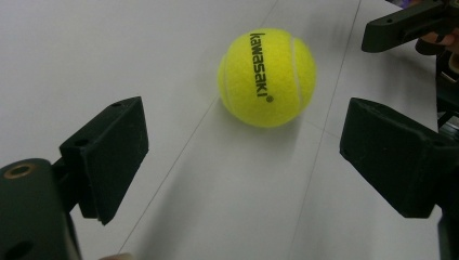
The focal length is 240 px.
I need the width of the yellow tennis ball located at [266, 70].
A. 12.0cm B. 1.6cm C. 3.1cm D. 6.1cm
D
